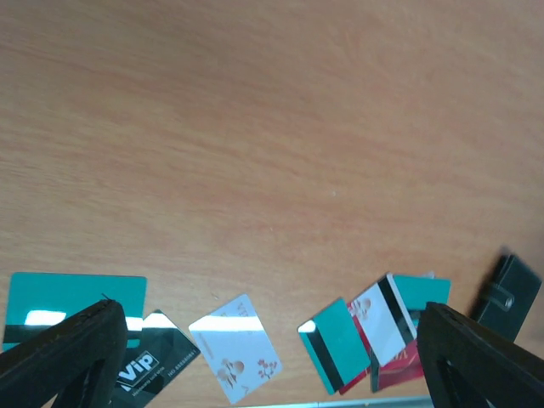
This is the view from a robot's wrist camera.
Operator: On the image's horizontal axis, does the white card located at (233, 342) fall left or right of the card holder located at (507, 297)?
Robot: left
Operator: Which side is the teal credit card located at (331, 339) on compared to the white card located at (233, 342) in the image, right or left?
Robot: right
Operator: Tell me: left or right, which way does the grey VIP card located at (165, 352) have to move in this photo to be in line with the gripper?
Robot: right
